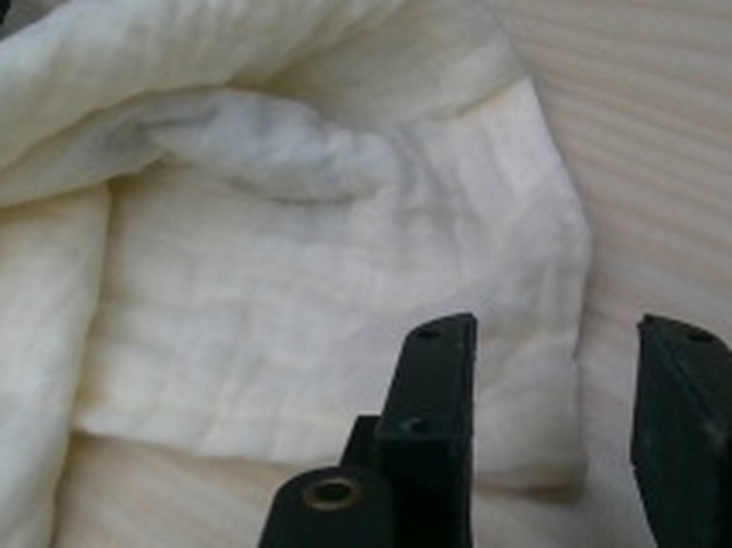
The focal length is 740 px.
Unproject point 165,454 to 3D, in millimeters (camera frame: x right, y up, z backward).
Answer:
(-36, -33, -141)

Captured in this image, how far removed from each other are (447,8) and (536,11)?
36mm

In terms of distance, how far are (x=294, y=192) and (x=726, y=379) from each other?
105 millimetres

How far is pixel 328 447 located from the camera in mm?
134

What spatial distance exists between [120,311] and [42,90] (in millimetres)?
44

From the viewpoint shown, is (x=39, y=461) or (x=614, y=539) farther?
(x=39, y=461)

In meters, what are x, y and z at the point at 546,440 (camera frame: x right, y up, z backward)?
(0.032, -0.030, -0.128)

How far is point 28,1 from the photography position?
8.77 inches

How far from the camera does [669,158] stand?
0.514 ft

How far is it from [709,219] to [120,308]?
0.123 m

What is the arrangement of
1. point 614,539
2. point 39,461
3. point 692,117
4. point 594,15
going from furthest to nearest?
point 594,15 → point 692,117 → point 39,461 → point 614,539

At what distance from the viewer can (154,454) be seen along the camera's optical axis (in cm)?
14.2

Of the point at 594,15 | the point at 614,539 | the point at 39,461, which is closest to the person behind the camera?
the point at 614,539

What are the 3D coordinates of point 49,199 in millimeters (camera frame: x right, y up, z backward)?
(-63, 15, -163)

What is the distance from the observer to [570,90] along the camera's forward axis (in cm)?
17.2

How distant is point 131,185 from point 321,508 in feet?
0.417

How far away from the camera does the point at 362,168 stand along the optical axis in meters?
0.161

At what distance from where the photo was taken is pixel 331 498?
0.228 feet

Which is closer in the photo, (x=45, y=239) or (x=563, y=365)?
(x=563, y=365)

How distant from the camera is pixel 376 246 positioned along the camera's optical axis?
0.158 metres

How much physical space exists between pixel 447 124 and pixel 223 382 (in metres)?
0.076

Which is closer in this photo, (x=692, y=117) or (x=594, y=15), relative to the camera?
(x=692, y=117)

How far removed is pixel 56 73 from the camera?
0.472 ft
